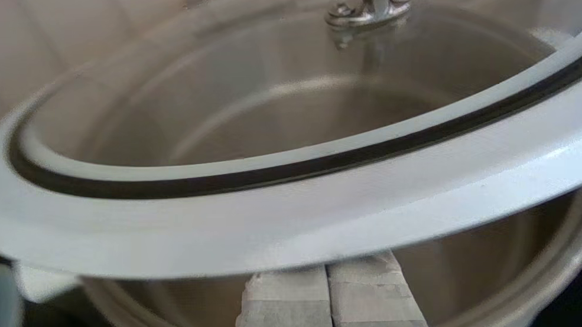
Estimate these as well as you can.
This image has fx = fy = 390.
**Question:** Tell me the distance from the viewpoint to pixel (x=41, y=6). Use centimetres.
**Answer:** 33.6 cm

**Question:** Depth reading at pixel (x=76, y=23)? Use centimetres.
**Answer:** 35.4 cm

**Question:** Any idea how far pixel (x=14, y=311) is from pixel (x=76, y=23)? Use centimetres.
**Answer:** 25.5 cm

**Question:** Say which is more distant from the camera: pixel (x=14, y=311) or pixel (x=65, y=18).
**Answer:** pixel (x=65, y=18)

